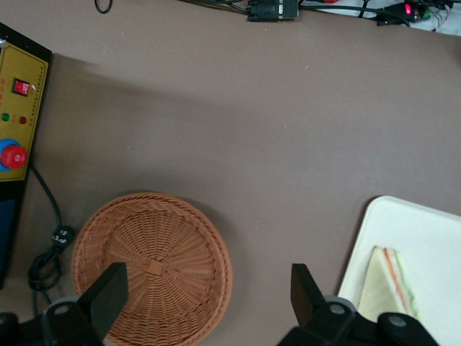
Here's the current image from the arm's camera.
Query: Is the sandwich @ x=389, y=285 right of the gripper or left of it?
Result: right
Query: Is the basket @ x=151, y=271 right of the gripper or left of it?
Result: left
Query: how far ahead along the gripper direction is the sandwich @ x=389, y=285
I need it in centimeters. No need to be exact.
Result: 28 cm
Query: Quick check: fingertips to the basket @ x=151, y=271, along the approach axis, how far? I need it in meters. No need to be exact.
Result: 0.34 m
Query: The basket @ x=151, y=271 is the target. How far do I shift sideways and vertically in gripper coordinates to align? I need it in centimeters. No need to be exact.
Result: left by 14 cm / down by 19 cm
